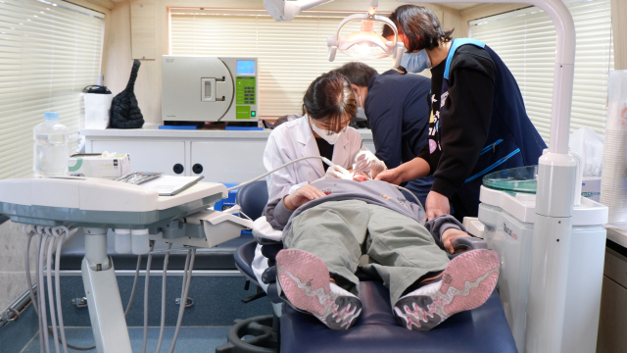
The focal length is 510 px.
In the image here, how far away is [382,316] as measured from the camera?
1.10m

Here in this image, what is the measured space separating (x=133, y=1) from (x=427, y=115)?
2417 mm

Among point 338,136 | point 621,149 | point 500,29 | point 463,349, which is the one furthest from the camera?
point 500,29

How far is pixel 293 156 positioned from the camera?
213 centimetres

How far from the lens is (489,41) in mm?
3529

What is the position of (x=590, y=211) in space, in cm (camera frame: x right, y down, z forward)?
(59, 7, 108)

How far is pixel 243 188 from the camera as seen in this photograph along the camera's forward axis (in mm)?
2281

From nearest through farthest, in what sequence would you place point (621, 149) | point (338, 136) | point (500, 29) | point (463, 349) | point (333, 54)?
point (463, 349) → point (621, 149) → point (333, 54) → point (338, 136) → point (500, 29)

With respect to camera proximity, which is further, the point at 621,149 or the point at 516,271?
the point at 621,149

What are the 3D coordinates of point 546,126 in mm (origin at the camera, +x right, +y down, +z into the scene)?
(1356, -288, 2984)

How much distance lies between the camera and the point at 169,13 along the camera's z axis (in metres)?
3.74

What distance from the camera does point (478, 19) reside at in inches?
141

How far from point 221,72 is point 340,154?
145cm

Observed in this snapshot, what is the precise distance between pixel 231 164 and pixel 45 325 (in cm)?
208

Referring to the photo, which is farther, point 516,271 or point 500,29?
point 500,29

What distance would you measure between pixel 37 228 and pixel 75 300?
1.30m

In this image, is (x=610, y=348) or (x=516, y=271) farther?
(x=610, y=348)

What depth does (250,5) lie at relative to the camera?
12.1 ft

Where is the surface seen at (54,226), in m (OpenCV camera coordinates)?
(-0.64, 0.12, 1.27)

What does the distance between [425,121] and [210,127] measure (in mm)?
1653

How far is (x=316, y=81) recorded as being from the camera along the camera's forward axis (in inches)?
79.2

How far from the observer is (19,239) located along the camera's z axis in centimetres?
238

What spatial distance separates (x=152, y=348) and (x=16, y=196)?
1267 mm
